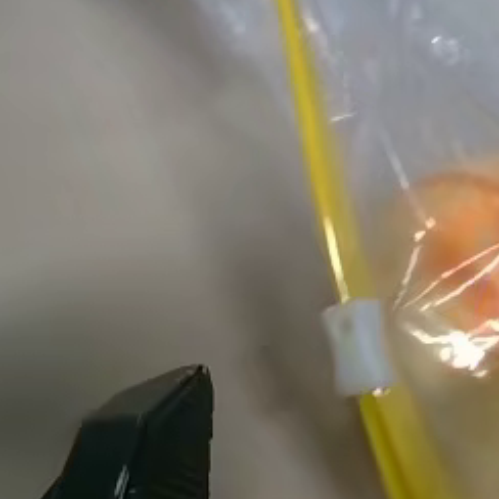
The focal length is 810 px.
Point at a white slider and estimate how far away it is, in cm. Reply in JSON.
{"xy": [356, 346], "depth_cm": 12.0}
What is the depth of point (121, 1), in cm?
16.8
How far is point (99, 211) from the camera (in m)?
0.13
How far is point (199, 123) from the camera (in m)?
0.16
